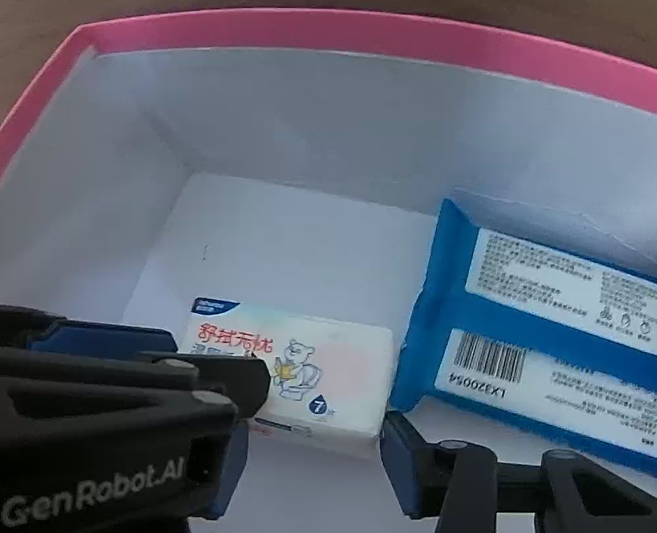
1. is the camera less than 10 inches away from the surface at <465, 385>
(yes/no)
Yes.
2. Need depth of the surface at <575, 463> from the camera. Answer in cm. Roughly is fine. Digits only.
8
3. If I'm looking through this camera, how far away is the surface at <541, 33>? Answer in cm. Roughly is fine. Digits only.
11
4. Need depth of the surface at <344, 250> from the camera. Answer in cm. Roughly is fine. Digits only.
21
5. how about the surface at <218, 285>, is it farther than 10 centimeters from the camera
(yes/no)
Yes.
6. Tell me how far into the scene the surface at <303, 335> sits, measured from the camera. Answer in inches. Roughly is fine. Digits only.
5
